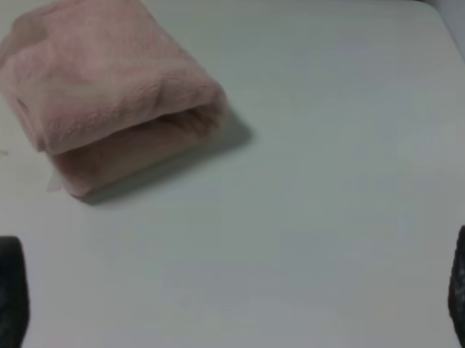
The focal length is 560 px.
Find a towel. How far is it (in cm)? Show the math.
Location: (101, 81)
Opposite edges: (23, 132), (174, 39)
Span in pixels = √((174 - 23)² + (132 - 39)²) = 177 px
Actual span ≈ 15.2 cm
Depth = focal length · actual span / span in pixels = 560 · 15.2 / 177 = 48.1 cm
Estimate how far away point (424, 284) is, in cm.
42.4
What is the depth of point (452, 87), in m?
0.594
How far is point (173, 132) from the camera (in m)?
0.476
